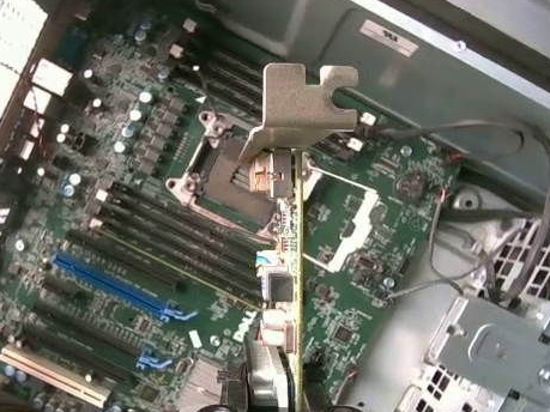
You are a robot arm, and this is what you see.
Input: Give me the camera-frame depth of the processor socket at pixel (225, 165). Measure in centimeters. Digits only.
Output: 35.3
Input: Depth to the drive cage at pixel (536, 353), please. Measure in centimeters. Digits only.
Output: 29.4
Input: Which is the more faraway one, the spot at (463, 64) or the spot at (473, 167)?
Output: spot at (473, 167)
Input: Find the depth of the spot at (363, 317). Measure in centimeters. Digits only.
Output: 36.6
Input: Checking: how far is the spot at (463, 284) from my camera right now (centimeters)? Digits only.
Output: 38.6
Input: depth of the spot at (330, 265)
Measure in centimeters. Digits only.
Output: 31.7
